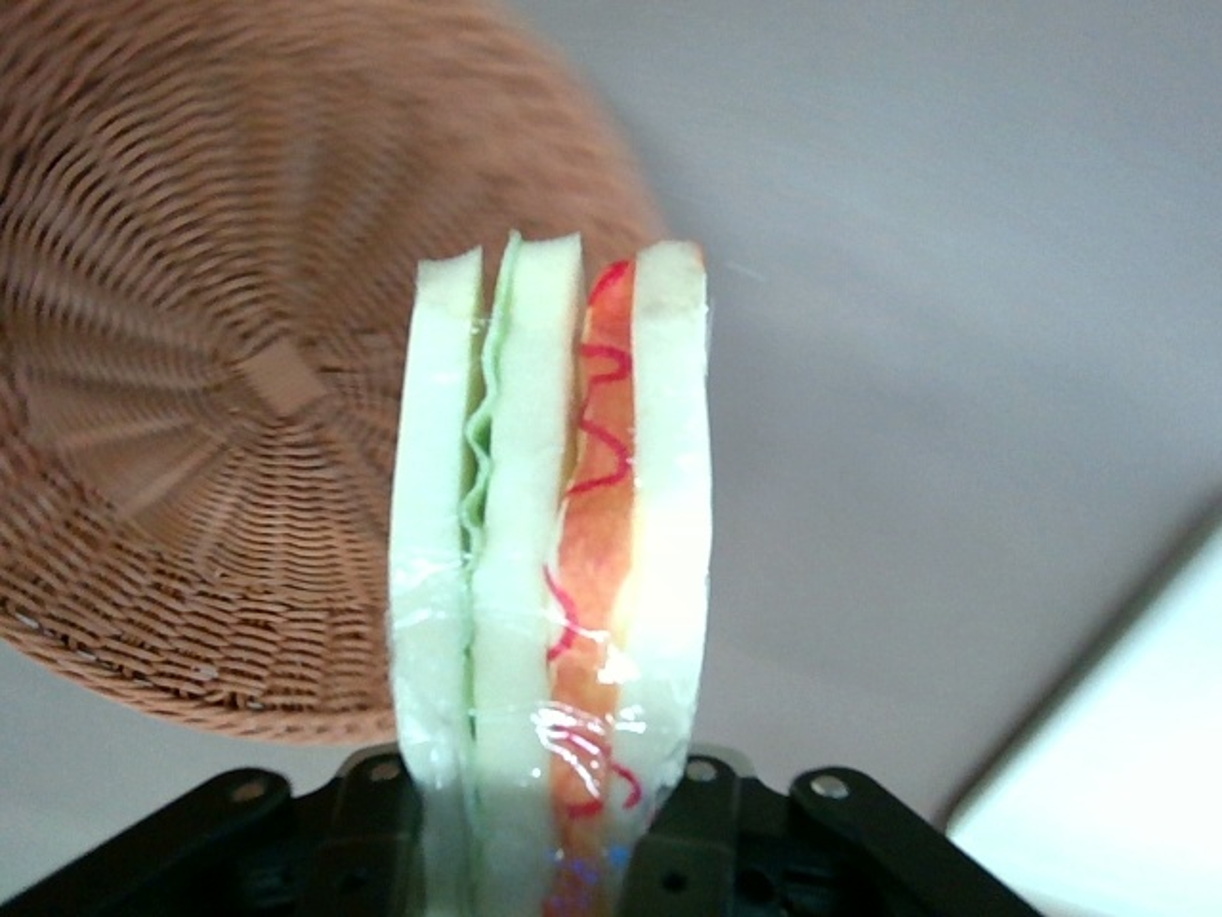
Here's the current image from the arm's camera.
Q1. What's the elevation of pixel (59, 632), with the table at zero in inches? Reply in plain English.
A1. Its height is 1.9 inches.

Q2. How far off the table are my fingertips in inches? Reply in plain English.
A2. The tips are 6.1 inches up.

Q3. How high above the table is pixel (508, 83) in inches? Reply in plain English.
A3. It's 1.8 inches up.

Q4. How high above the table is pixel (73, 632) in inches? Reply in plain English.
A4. It's 1.9 inches up.

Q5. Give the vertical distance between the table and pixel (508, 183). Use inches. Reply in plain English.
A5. It's 0.7 inches up.

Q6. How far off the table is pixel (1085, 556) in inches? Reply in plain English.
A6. It's 0.0 inches up.

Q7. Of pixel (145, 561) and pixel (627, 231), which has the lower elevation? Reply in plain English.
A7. Pixel (145, 561) is lower.

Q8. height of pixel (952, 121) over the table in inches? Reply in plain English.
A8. It's 0.0 inches up.

